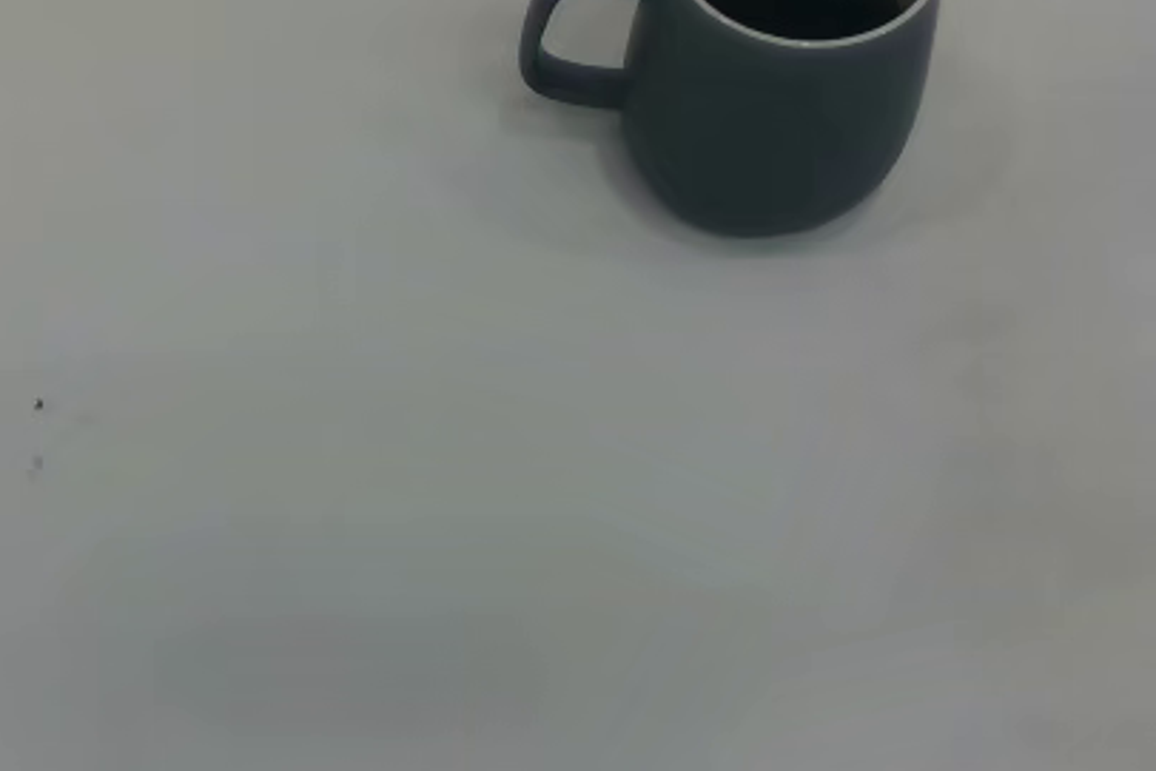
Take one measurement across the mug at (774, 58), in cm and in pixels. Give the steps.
Physical size ≈ 13.2 cm
Endpoints: (519, 58), (929, 58)
Apparent size = 929 − 519 = 410 px
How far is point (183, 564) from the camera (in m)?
0.523
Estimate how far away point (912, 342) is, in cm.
55.4
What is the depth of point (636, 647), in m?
0.510
